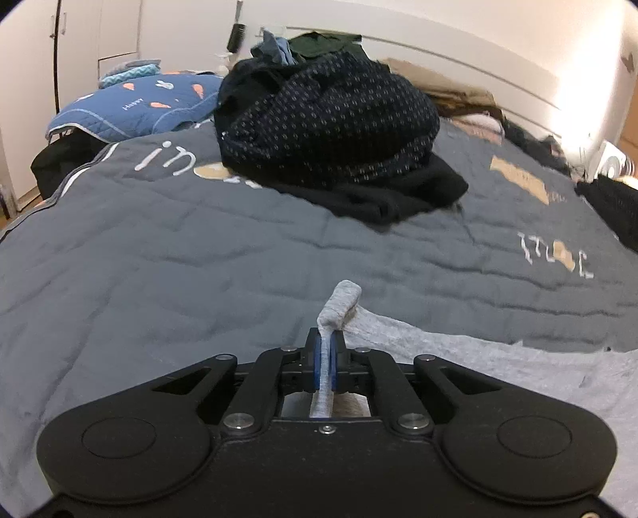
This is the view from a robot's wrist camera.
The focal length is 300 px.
> Okay, the white headboard at (458, 64) versus the grey quilted bedspread at (159, 255): which one's closer to the camera?
The grey quilted bedspread
> Estimate how far from the lens pixel (353, 366) is. Measure in mm. Roughly is fine.
About 104mm
> Give an estimate of the distance between pixel (507, 175) and the white headboard at (458, 64). Measure in mm. Roughly is fine.
About 1010mm
> Tell me the distance between the camera and pixel (219, 335). Measure in mm. Roughly is fine.
About 196mm
